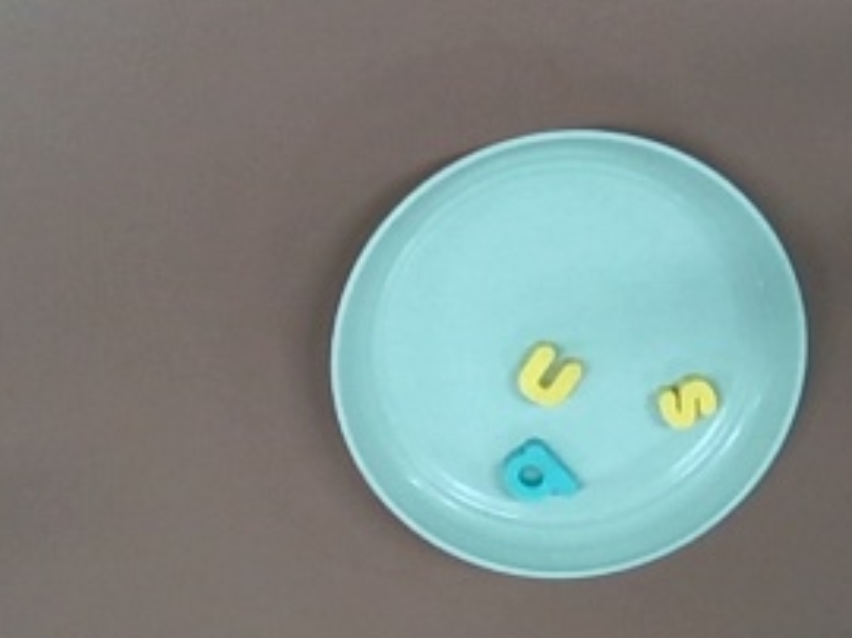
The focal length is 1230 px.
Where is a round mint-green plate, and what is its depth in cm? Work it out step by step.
Pixel: (601, 247)
Edges: (332, 353), (803, 353)
Size in pixels = 803 - 332 = 471 px
Actual size ≈ 19.7 cm
Depth = focal length * actual size / size in pixels = 1230 * 19.7 / 471 = 51.4 cm
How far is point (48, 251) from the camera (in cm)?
51.1
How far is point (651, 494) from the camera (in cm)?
54.3
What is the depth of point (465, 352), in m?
0.527
